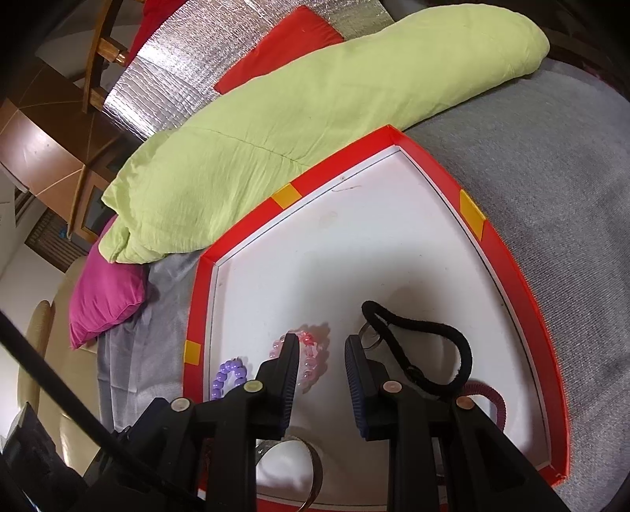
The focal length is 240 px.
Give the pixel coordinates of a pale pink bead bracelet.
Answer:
[310,358]

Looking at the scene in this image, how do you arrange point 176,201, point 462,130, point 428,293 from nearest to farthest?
point 428,293
point 462,130
point 176,201

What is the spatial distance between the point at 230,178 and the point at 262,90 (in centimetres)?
12.0

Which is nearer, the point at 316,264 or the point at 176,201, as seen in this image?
the point at 316,264

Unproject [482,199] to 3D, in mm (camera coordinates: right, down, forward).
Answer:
(112, -54, 132)

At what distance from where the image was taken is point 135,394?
361 millimetres

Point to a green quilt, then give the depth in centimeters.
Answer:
[315,110], 21.6 centimeters

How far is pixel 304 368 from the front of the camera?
0.150 m

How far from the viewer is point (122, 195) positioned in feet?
1.068

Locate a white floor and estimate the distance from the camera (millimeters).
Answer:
(354, 244), 177 millimeters

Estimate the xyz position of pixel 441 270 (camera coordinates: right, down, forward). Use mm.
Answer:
(71, -4, 128)

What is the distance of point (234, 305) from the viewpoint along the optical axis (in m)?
0.238

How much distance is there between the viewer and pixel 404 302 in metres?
0.134

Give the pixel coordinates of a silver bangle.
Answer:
(310, 464)

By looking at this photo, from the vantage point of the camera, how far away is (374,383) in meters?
0.082

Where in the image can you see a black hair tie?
(425, 347)

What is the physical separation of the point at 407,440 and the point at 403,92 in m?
0.269

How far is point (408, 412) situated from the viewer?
0.210ft

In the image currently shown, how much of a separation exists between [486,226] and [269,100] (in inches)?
10.08

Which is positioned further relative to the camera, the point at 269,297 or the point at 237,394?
the point at 269,297

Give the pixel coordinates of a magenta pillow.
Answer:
[106,295]

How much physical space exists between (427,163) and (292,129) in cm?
16.2

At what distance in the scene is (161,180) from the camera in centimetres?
27.6
